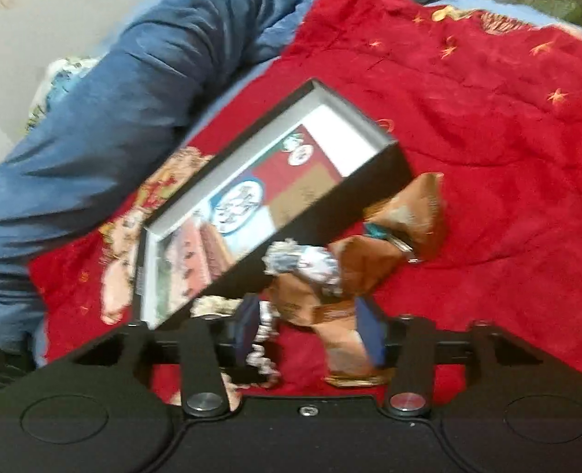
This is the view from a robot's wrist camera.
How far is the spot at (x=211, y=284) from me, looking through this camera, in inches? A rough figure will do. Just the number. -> 11
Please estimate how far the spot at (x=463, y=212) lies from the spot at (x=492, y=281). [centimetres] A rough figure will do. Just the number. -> 6
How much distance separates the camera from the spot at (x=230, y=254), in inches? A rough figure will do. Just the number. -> 14
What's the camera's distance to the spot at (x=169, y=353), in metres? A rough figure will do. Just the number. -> 0.09
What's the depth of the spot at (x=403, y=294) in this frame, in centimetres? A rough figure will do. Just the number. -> 22
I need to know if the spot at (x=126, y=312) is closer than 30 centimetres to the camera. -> No
